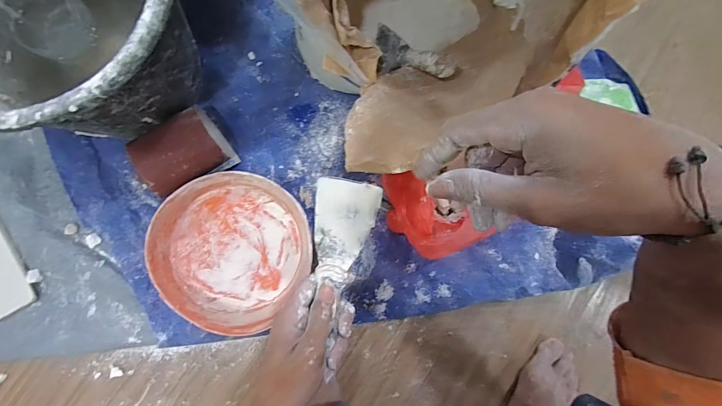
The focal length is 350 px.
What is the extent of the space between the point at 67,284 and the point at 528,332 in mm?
682

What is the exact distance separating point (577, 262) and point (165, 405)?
619 millimetres

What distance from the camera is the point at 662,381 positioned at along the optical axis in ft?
0.745

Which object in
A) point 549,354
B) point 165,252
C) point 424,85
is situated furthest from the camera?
point 549,354

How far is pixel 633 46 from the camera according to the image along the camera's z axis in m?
0.604

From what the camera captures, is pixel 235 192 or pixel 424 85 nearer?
pixel 424 85

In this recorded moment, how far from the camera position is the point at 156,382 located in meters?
0.486

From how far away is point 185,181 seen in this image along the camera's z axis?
456 millimetres

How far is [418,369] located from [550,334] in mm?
219

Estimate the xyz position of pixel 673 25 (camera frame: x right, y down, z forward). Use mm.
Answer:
(545, -309, 625)

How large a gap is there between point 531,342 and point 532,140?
0.495m

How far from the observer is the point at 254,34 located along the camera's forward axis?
0.521 m

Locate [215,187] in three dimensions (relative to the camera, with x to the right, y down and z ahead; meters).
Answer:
(-0.209, -0.022, 0.495)

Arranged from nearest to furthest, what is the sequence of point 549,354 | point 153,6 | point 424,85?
point 153,6 < point 424,85 < point 549,354

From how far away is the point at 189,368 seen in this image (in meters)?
0.493

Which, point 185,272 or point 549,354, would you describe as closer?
point 185,272

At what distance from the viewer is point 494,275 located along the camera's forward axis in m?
0.525

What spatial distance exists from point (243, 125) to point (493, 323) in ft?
1.603

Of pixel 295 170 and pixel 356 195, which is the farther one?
pixel 295 170

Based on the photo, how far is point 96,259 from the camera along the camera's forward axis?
0.477 meters

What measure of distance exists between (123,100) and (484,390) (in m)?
0.616

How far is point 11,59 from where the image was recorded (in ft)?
1.363

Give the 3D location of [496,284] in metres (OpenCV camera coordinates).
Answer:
(0.201, 0.121, 0.524)
